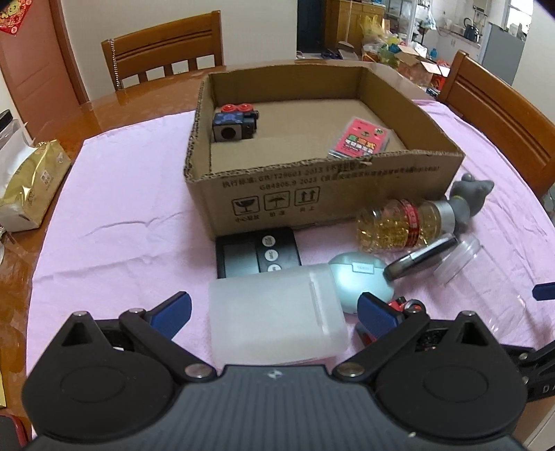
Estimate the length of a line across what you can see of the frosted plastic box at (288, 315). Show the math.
Actual span ≈ 8.1 cm
Edge pixels: (210, 328), (341, 307)
Span in the image = √((341 − 210)² + (328 − 307)²) = 133 px
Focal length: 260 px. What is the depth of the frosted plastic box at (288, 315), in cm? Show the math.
Distance from the camera = focal length × actual span ÷ span in the image = 260 × 8.1 ÷ 133 = 15.8 cm
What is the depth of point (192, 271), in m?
0.213
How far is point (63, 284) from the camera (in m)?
0.198
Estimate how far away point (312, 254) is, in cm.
22.2
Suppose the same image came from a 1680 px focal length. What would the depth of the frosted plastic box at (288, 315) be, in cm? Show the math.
Distance from the camera = focal length × actual span ÷ span in the image = 1680 × 8.1 ÷ 133 = 102.3 cm
